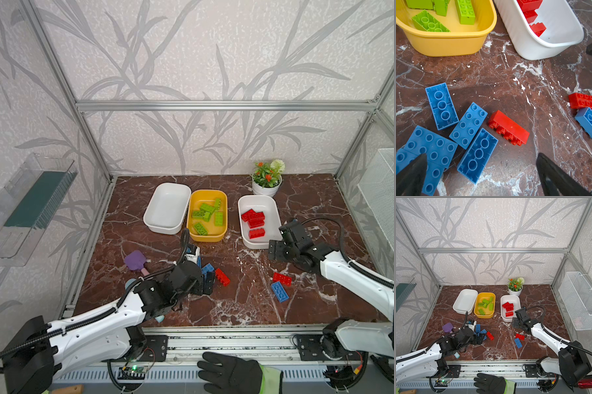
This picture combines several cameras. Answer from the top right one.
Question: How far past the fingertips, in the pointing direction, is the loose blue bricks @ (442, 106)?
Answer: About 8.9 cm.

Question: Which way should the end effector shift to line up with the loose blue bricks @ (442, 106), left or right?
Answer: My answer: left.

